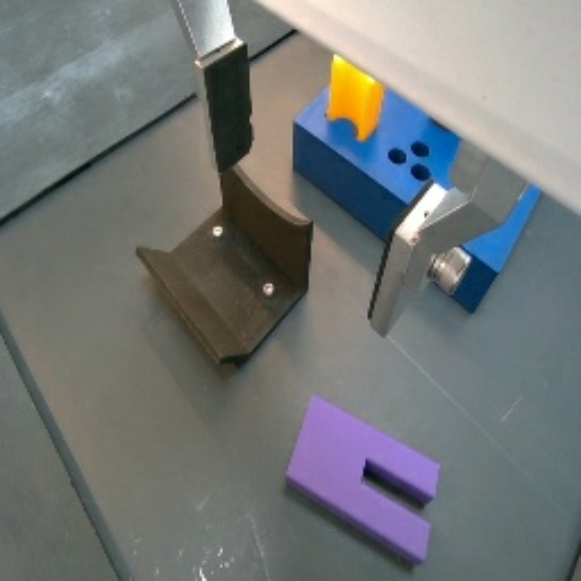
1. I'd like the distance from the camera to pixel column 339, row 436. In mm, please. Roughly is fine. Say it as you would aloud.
Two hundred sixty-four millimetres
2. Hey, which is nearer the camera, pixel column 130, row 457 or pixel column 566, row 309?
Pixel column 130, row 457
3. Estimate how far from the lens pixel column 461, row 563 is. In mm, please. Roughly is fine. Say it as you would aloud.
Two hundred forty-six millimetres
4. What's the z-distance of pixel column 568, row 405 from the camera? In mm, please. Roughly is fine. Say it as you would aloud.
Two hundred ninety-six millimetres
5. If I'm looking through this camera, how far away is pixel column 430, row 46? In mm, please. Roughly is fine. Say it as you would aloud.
Sixty-seven millimetres
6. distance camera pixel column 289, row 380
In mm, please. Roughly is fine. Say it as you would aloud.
Three hundred five millimetres
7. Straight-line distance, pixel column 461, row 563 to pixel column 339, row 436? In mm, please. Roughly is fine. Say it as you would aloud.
One hundred six millimetres
